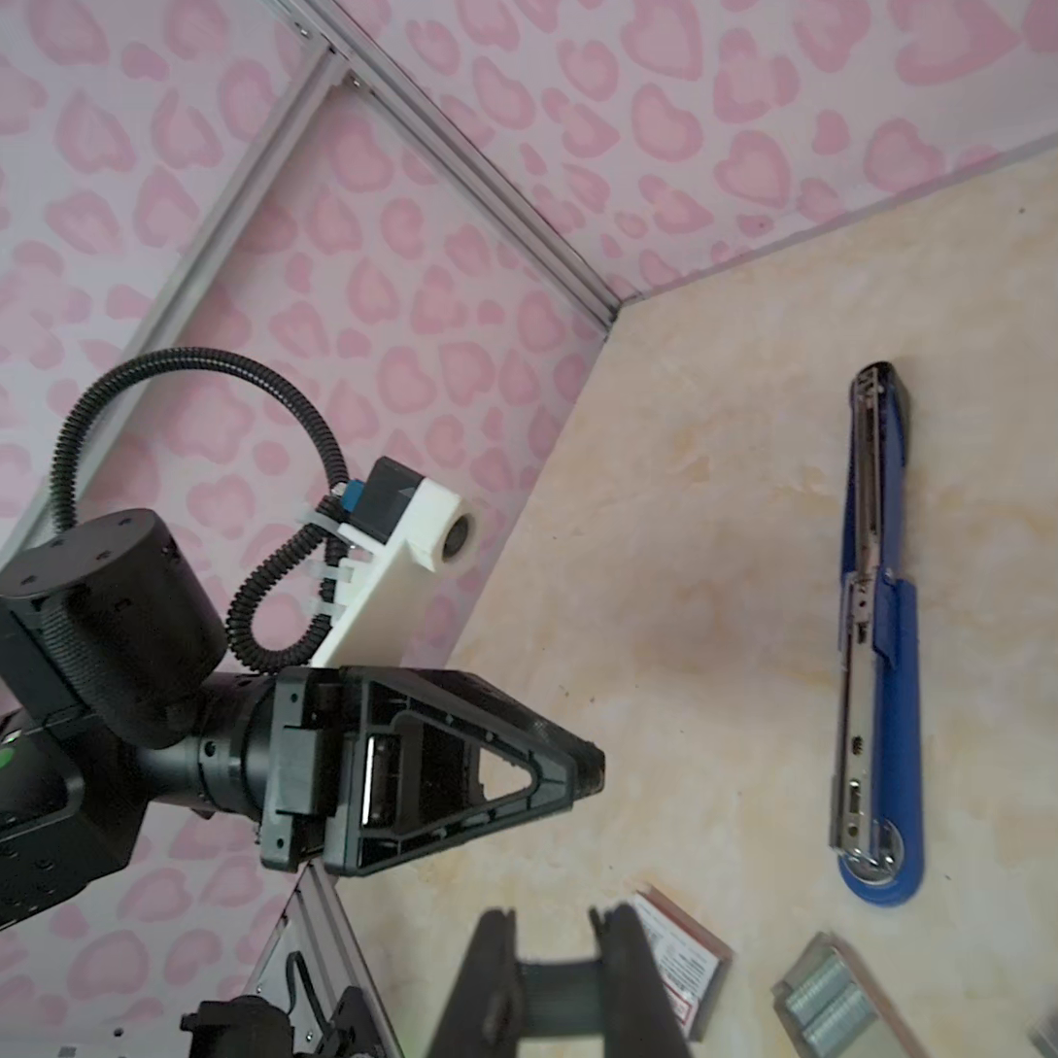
Claim one: the white-and-red barcoded box sleeve near <685, 958> sits left of the blue stapler near <876, 674>. Claim two: the white-and-red barcoded box sleeve near <685, 958> sits right of the blue stapler near <876, 674>. Which claim is true, the second claim or the first claim?
A. the second claim
B. the first claim
=> B. the first claim
To make the blue stapler near <876, 674> bump the white-and-red barcoded box sleeve near <685, 958> by a sideways shove, should the shove go leftward or rightward, as the camera sees it?
A. leftward
B. rightward
=> A. leftward
If the photo is trimmed a little at a time from the bottom, which of the blue stapler near <876, 674> or the white-and-red barcoded box sleeve near <685, 958> gets cut off first?
A. the white-and-red barcoded box sleeve
B. the blue stapler
=> A. the white-and-red barcoded box sleeve
